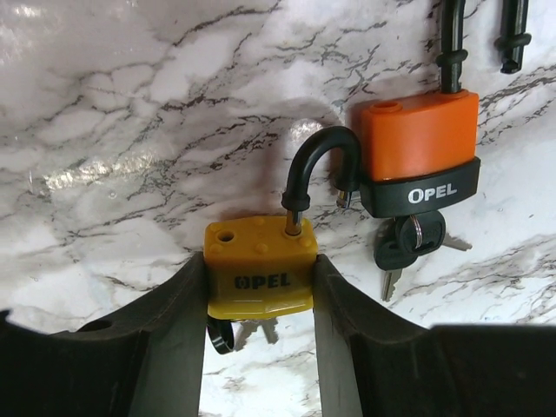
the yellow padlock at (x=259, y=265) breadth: 4.0 centimetres.
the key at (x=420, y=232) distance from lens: 14.7 centimetres.
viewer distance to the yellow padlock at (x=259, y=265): 12.8 centimetres.
